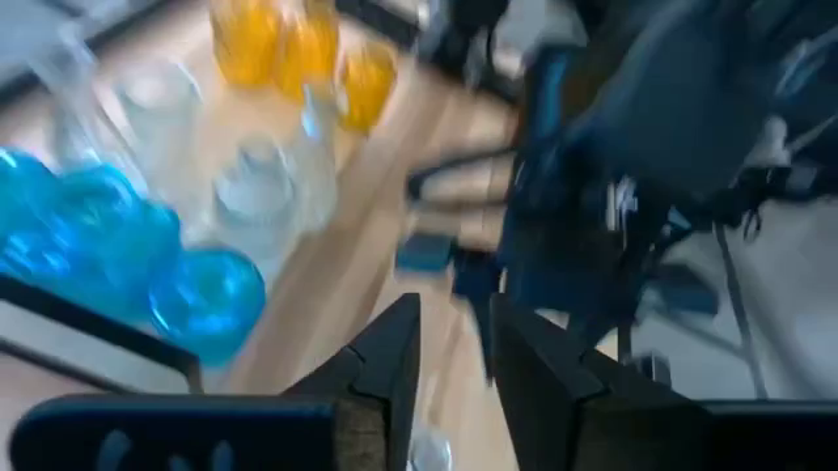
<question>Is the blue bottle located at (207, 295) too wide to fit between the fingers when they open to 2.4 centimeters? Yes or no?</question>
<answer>Yes.</answer>
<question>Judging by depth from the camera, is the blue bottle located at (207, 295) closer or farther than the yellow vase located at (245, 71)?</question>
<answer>Closer.</answer>
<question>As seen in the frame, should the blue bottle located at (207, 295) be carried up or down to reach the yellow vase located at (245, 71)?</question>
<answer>Up.</answer>
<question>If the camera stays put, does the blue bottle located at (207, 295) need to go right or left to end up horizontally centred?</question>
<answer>Right.</answer>
